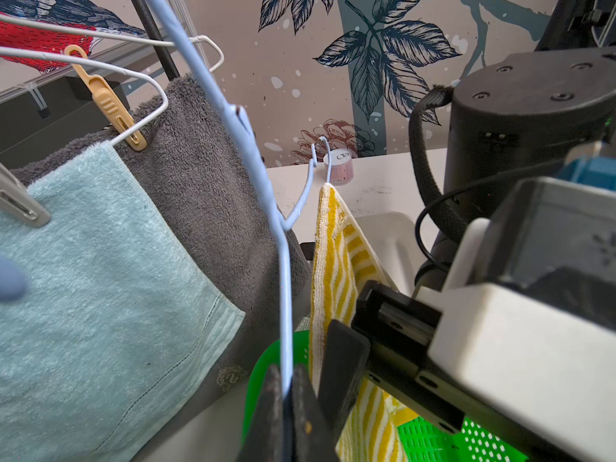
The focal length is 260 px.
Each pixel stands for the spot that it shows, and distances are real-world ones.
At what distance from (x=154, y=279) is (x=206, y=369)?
169mm

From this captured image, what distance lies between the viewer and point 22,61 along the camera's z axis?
0.381 m

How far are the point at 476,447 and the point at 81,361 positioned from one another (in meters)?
0.397

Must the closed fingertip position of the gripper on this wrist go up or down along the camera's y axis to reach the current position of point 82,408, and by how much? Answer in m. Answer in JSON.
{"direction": "down", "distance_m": 0.104}

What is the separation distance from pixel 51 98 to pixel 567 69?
1.956 ft

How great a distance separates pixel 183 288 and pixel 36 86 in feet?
1.331

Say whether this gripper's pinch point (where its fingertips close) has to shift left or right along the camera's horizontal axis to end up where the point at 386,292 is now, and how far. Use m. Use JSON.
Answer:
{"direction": "right", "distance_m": 0.048}

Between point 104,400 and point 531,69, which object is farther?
point 104,400

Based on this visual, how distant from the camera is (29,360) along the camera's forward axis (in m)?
0.180

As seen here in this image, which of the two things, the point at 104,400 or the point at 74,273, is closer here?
the point at 74,273

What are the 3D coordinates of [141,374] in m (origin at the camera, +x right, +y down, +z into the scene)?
(-0.176, 0.140, 0.260)

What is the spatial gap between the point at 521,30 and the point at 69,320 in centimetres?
87.1

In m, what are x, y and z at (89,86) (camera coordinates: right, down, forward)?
(-0.170, -0.106, 0.185)

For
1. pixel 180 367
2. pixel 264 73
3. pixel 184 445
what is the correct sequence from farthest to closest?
pixel 264 73
pixel 184 445
pixel 180 367

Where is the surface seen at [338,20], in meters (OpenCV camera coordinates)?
(0.068, -0.457, 0.602)

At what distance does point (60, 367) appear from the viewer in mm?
198

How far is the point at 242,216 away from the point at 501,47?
68.3 centimetres

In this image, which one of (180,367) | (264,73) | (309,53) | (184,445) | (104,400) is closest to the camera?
(104,400)

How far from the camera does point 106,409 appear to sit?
9.61 inches

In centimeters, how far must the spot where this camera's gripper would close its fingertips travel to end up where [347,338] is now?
4.0

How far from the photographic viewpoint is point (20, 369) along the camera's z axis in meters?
0.177

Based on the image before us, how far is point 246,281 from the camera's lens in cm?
34.1

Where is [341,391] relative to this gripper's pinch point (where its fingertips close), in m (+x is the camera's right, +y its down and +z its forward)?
(0.023, 0.018, 0.024)

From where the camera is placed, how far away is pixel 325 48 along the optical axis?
0.648m

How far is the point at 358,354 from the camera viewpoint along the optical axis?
0.400ft

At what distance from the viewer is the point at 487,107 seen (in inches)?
4.81

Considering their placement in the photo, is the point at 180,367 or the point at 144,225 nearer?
the point at 144,225
